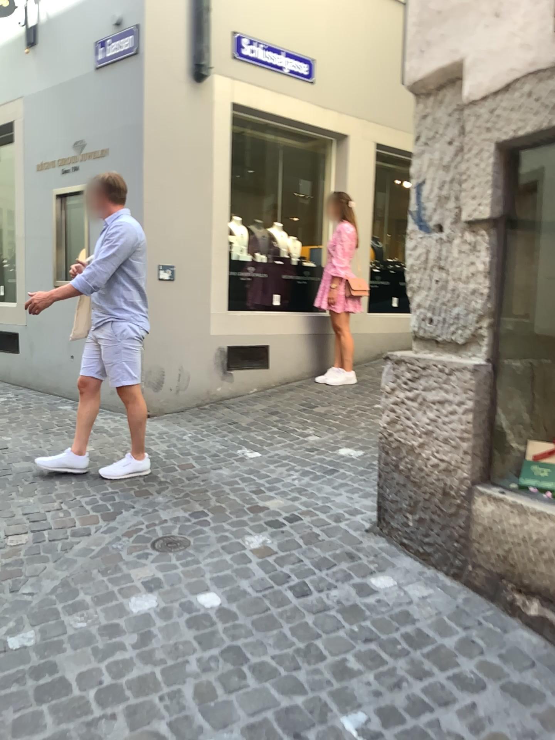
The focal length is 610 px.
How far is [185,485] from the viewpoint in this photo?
3467mm

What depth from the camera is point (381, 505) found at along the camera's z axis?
2816mm

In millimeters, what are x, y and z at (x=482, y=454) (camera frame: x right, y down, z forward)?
(785, 331, 2363)

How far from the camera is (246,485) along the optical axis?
3436 mm

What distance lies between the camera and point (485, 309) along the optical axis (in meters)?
2.33

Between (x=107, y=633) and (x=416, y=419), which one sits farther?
(x=416, y=419)

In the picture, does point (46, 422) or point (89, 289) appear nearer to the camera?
point (89, 289)

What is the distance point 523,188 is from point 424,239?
0.43 m

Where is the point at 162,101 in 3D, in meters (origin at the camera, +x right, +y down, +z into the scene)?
(-0.90, -2.05, 4.72)

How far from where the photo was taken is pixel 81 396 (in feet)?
11.7

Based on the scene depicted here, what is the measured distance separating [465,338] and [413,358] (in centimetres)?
28

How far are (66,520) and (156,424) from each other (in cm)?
175

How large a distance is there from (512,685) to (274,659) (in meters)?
0.73

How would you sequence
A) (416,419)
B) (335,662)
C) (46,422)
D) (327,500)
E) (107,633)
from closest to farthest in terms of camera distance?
(335,662) < (107,633) < (416,419) < (327,500) < (46,422)

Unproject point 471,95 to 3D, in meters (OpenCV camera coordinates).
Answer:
(0.72, -1.02, 2.30)

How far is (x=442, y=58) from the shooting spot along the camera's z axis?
7.95ft

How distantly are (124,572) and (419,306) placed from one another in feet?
5.39

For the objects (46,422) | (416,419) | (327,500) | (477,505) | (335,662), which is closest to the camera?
(335,662)

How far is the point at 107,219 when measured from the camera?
10.9ft

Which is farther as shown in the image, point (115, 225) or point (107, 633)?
point (115, 225)

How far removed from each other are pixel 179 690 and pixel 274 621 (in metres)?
0.45

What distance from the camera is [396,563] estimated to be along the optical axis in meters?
2.54

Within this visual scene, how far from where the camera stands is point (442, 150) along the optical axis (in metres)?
2.45
